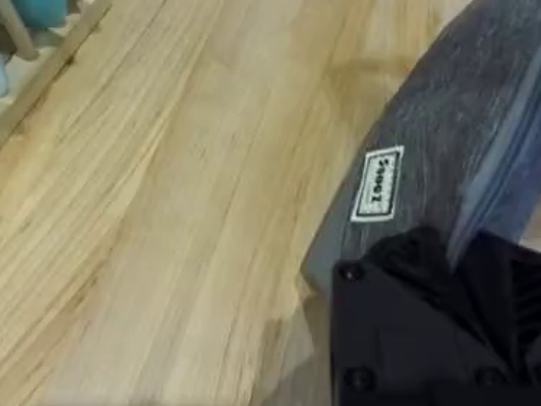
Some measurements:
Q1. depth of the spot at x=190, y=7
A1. roughly 32.5 cm

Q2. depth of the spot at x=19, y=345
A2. roughly 23.1 cm

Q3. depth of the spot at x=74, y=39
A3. roughly 29.6 cm

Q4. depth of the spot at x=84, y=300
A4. roughly 24.2 cm

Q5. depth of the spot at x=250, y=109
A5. roughly 29.6 cm

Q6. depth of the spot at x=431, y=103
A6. roughly 22.2 cm

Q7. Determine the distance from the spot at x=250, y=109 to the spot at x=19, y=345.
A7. roughly 15.9 cm

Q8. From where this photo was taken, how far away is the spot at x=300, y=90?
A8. roughly 30.7 cm

